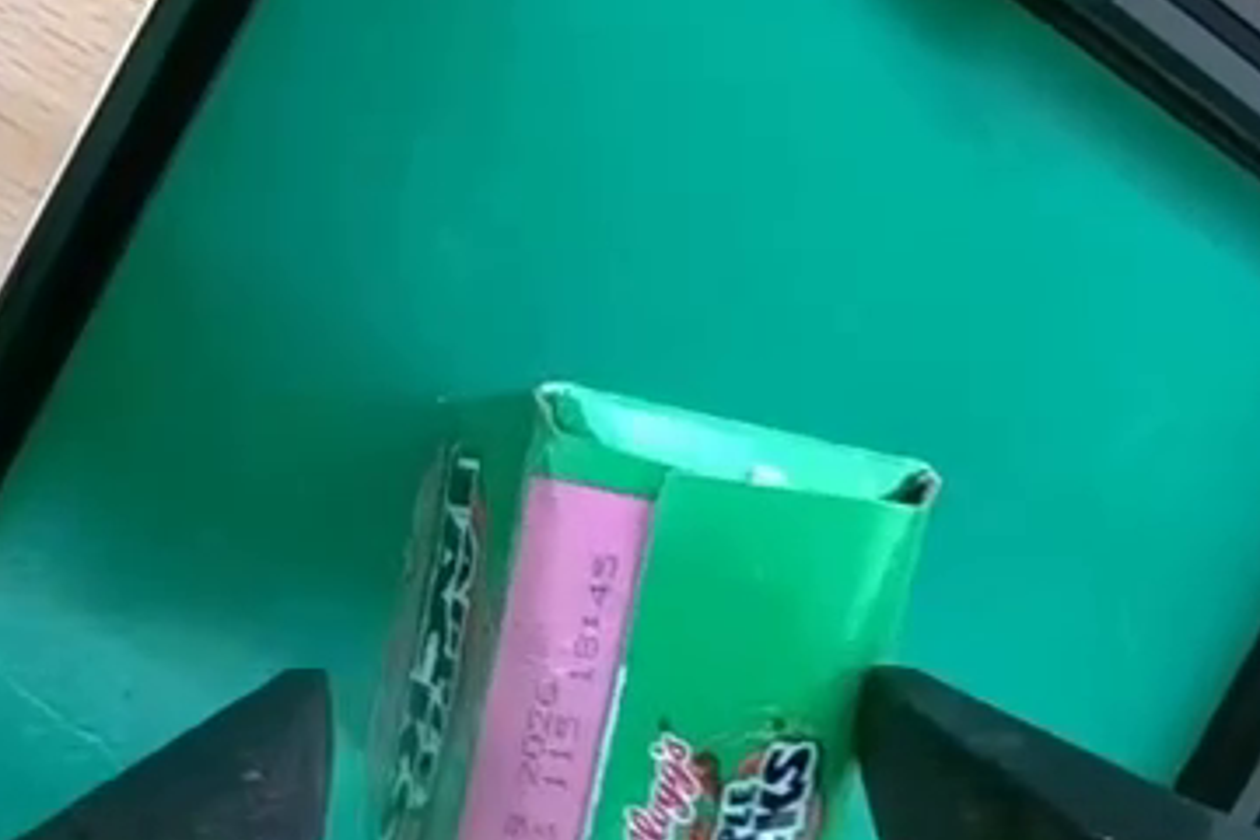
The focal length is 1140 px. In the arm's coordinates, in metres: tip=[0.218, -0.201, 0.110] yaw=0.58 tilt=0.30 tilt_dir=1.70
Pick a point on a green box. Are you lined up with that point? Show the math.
Green box: pixel (645, 810)
Going straight down, the gripper lands at: (626, 733)
Gap right in the image ≈ 0.000 m
Gap up in the image ≈ -0.006 m
Image right, in the arm's axes = (cos(yaw), sin(yaw)) = (cos(0.58), sin(0.58)) = (0.836, 0.548)
Image up, in the arm's axes = (-sin(yaw), cos(yaw)) = (-0.548, 0.836)
Move = gap right · image right + gap up · image up = 0.000 · (0.836, 0.548) + (-0.006) · (-0.548, 0.836) = (0.003, -0.005) m
Goal = tip + move = (0.218, -0.201) + (0.003, -0.005) = (0.221, -0.206) m
Length of the move = √(0.003² + (-0.005)²) = 0.006 m
Lined up (within 0.02 m)? 0.006 < 0.02, so yes
